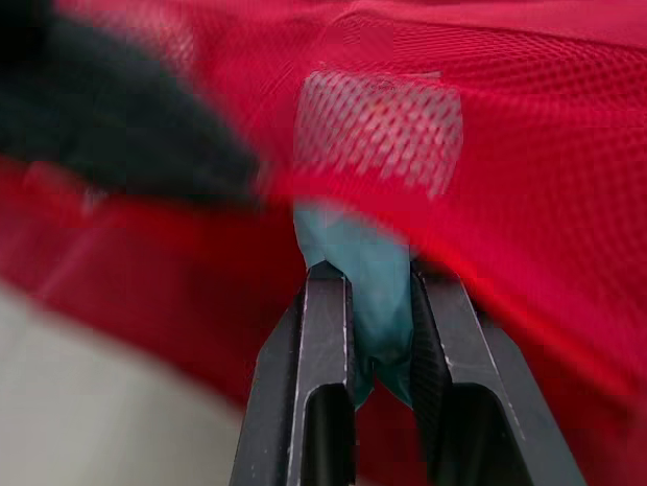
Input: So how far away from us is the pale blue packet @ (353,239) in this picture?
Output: 7.8 cm
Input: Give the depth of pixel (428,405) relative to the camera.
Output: 6.5 cm
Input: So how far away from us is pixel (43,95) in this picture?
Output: 9.0 cm
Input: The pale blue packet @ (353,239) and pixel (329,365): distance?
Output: 2.6 cm
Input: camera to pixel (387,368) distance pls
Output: 7.8 cm
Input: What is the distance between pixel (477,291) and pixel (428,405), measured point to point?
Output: 2.3 cm
